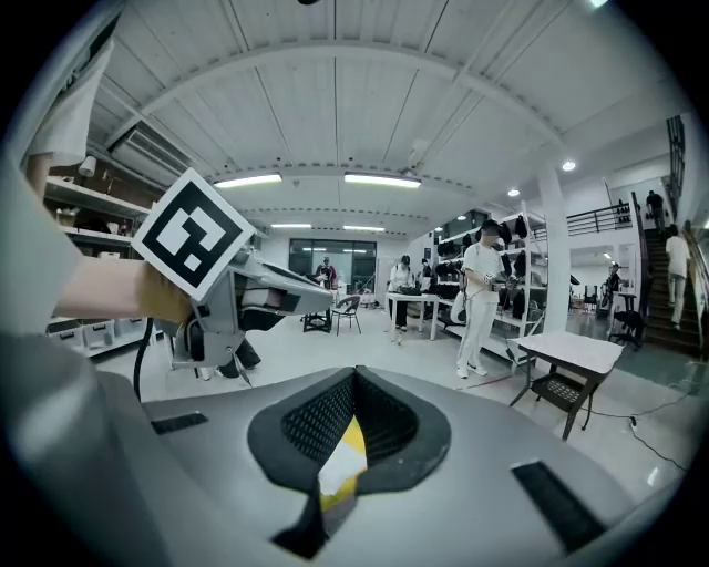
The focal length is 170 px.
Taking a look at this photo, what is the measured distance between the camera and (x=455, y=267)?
9.032 ft

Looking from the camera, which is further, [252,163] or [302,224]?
[302,224]

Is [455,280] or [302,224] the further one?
[302,224]

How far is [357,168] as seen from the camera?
8.184ft

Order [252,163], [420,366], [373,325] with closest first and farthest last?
[420,366], [252,163], [373,325]

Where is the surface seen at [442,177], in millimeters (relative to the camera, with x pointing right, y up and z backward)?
(1555, 1921, -2526)

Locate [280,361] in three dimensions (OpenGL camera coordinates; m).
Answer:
(-0.920, -0.945, -1.855)

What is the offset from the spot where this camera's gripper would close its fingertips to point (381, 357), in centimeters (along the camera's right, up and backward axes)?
(34.6, -90.8, -199.9)

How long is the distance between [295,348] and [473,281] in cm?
240.4

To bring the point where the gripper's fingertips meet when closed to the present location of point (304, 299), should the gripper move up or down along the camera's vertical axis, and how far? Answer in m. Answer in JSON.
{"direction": "up", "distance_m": 0.037}

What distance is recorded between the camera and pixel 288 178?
2.492 m

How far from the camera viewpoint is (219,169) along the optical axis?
84.83 inches

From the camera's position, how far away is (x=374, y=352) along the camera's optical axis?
7.383 feet

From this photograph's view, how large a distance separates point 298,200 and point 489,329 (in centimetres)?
444.6

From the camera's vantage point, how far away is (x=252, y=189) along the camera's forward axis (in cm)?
304.7

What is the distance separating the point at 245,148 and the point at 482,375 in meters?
4.323

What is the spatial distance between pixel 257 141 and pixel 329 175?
121.3cm

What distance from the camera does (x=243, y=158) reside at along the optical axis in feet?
6.658

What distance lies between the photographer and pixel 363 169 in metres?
2.519

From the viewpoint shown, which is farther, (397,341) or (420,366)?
(397,341)

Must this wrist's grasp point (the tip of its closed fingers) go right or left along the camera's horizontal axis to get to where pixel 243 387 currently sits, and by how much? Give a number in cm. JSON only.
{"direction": "left", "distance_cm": 101.8}

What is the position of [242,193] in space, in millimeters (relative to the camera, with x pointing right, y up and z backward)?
(-2598, 2086, -3127)

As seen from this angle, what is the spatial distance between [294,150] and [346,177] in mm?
901

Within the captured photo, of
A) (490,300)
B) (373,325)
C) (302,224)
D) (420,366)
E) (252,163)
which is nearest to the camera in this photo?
(490,300)

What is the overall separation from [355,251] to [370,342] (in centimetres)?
314.0

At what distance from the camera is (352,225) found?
15.350 feet

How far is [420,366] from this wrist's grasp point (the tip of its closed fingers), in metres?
2.134
